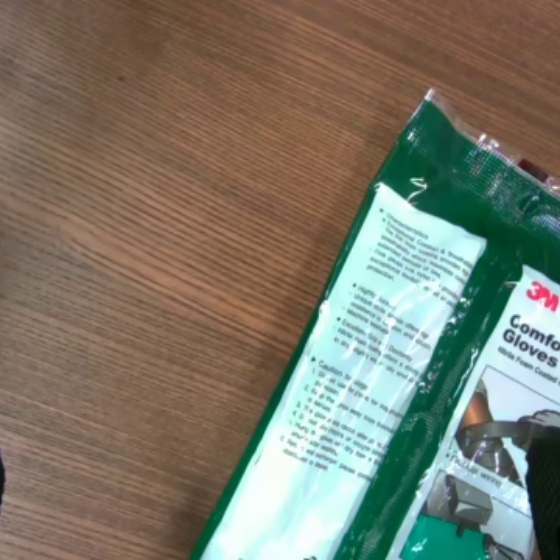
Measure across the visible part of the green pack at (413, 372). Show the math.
Physical span: about 10.3 cm
Edge pixels: (310, 323), (529, 428)
Span in pixels = sqrt((529 - 310)^2 + (428 - 323)^2) = 243 px
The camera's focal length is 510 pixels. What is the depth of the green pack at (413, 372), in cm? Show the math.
Depth = focal length * physical span / span in pixels = 510 * 10.3 / 243 = 21.6 cm
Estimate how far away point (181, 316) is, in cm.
20.3
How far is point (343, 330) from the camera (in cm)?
20.0
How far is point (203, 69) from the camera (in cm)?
21.2
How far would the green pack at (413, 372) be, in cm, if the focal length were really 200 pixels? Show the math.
Depth = focal length * physical span / span in pixels = 200 * 10.3 / 243 = 8.5 cm
